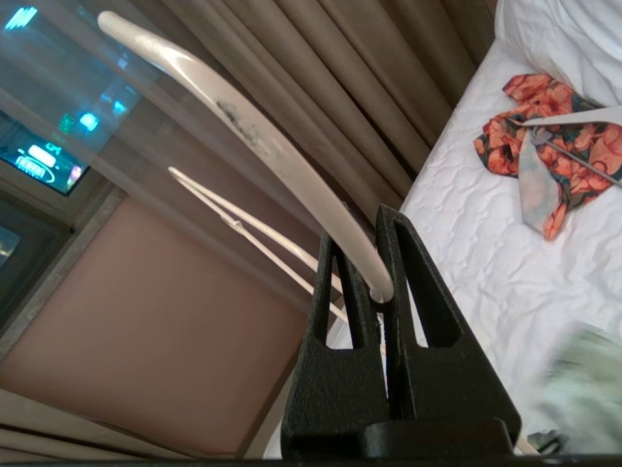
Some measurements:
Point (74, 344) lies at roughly 1.50m from the camera.
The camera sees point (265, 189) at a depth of 1.81m.
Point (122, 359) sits 1.59m from the camera.
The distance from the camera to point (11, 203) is 1.43m.
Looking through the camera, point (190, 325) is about 1.74m away.
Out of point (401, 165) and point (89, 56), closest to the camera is point (89, 56).
